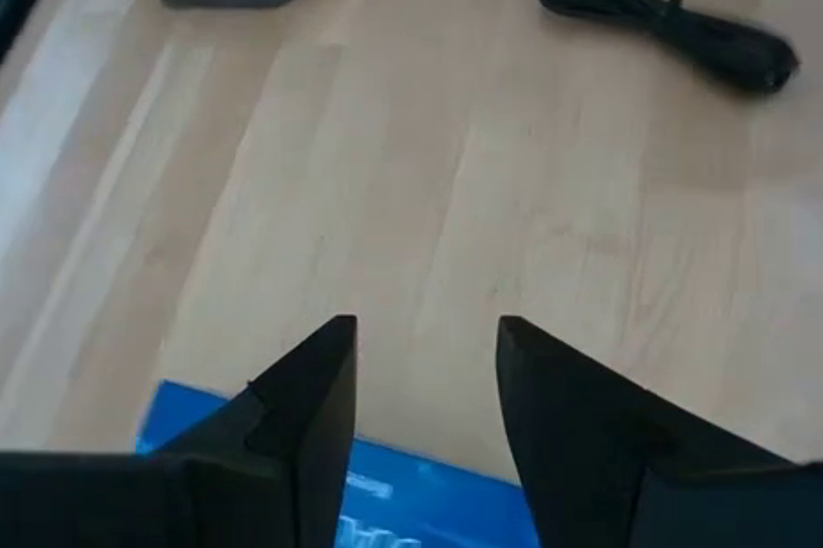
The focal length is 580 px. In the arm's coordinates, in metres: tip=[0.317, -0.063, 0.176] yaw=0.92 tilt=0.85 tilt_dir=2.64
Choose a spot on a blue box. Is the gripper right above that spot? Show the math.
Blue box: pixel (429, 513)
Spot straight below the gripper: (462, 472)
Offset right in the picture ≈ -0.010 m
Offset up in the picture ≈ -0.021 m
Picture right, in the arm's axes = (cos(yaw), sin(yaw)) = (cos(0.92), sin(0.92)) = (0.606, 0.796)
Picture up, in the arm's axes = (-sin(yaw), cos(yaw)) = (-0.796, 0.606)
Move = offset right * picture right + offset up * picture up = -0.010 * (0.606, 0.796) + (-0.021) * (-0.796, 0.606) = (0.011, -0.021) m
New position = tip + move = (0.317, -0.063) + (0.011, -0.021) = (0.328, -0.084) m
Length of the move = sqrt(0.011^2 + (-0.021)^2) = 0.024 m
Lined up (within 0.02 m)? 0.024 >= 0.02, so no
